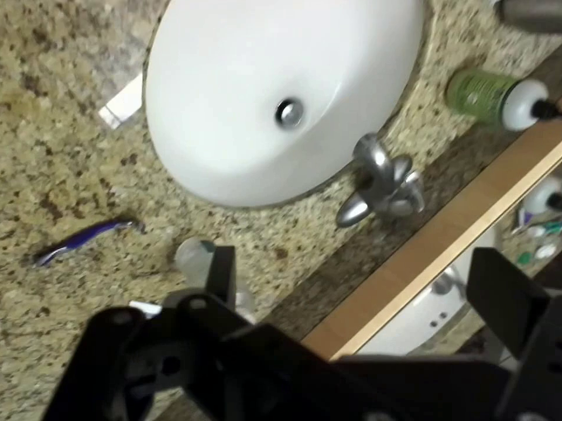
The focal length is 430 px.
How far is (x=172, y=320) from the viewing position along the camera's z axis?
0.370 ft

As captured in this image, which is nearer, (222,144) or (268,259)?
(222,144)

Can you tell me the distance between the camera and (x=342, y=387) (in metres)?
0.076

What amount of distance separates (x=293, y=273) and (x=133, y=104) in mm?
359

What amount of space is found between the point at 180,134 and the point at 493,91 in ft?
1.396

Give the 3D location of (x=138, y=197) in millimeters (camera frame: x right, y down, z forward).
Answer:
(-167, -15, 501)

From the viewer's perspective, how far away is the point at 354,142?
632 millimetres

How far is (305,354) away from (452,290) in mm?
786

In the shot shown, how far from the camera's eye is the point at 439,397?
0.280 feet

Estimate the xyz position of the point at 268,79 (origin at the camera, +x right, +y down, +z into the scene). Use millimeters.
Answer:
(-15, -158, 520)

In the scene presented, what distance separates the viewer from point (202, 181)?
0.533 meters

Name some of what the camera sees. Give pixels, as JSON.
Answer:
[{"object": "wood-framed mirror", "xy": [425, 234]}]

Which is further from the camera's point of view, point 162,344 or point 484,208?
point 484,208

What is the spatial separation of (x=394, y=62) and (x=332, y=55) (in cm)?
10.4

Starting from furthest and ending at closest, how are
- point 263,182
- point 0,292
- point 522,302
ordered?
point 263,182 → point 0,292 → point 522,302

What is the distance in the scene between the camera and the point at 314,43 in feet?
1.738

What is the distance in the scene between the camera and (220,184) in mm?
549

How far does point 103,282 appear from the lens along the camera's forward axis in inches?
20.88
